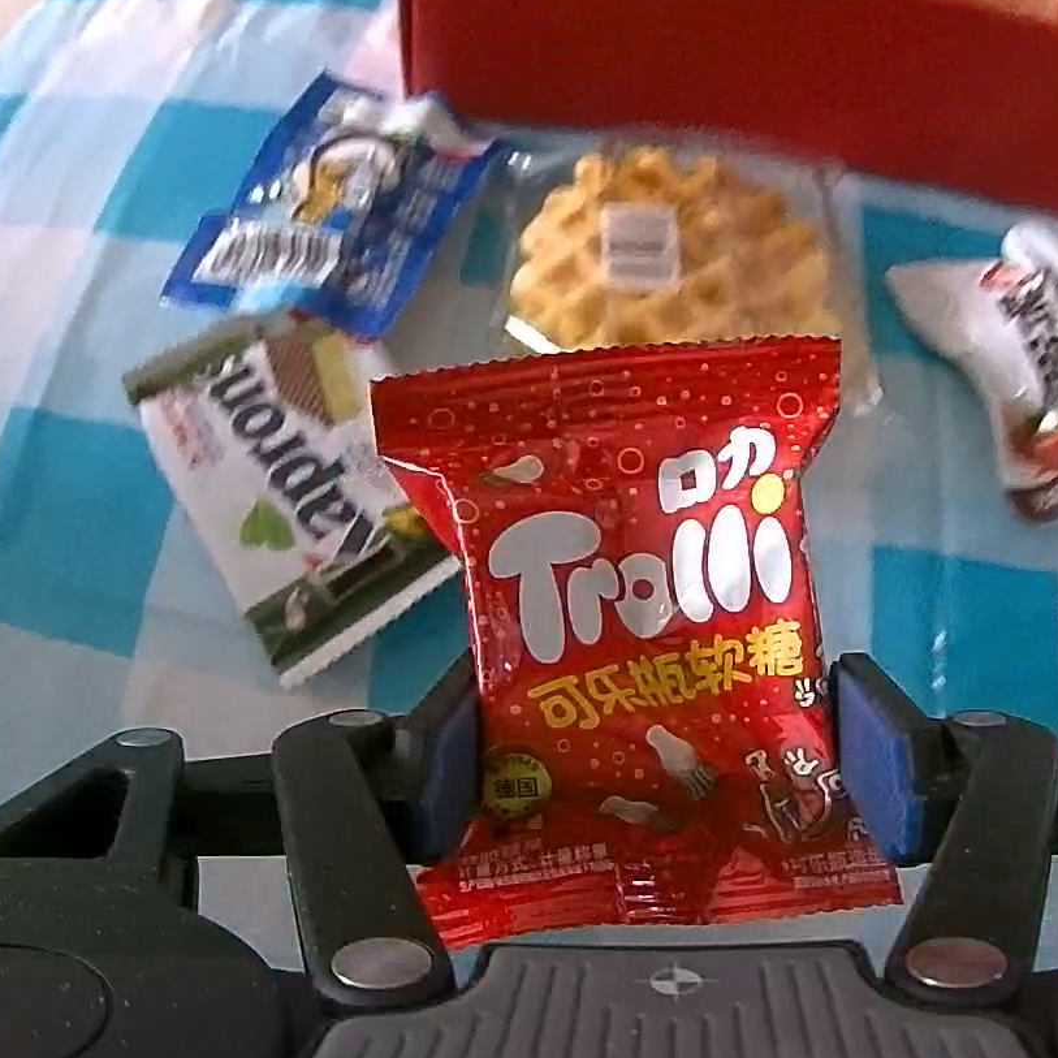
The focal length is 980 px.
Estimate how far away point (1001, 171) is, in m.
0.286
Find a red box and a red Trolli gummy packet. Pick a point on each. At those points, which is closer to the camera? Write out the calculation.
Red box: at (529, 14), depth ≈ 24.3 cm
Red Trolli gummy packet: at (614, 496), depth ≈ 14.9 cm
Compare the depths: 14.9 < 24.3
Closer: red Trolli gummy packet
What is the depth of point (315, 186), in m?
0.234
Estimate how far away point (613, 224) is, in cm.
23.3
